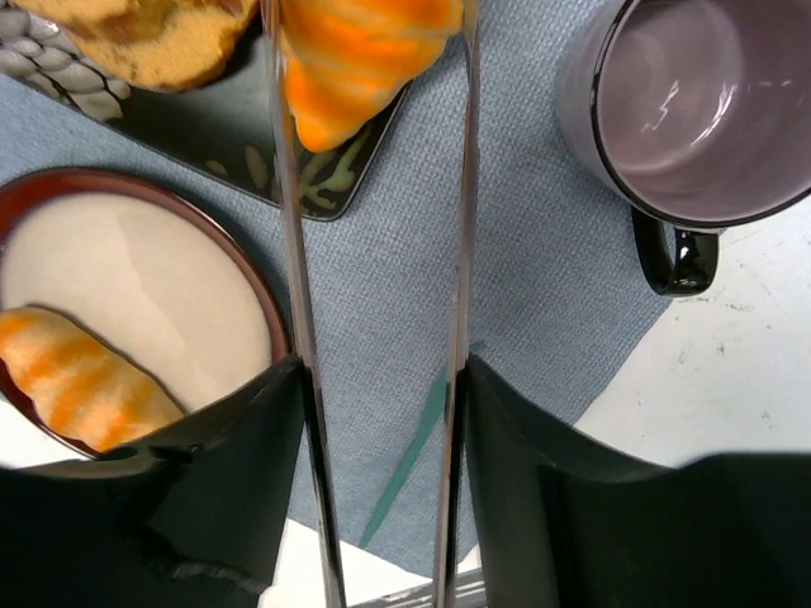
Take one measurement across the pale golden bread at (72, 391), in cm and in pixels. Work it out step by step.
True span ≈ 5.8 cm
Edges: (47, 427), (106, 344)
Span in the image = √((106 − 47)² + (427 − 344)²) = 102 px
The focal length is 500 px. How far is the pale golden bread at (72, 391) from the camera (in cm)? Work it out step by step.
Distance = focal length × true span / span in the image = 500 × 5.8 / 102 = 28.4 cm
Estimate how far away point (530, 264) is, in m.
0.266
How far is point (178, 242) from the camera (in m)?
0.275
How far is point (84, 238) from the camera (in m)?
0.280
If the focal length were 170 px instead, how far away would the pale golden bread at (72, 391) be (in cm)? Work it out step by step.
Distance = focal length × true span / span in the image = 170 × 5.8 / 102 = 9.7 cm
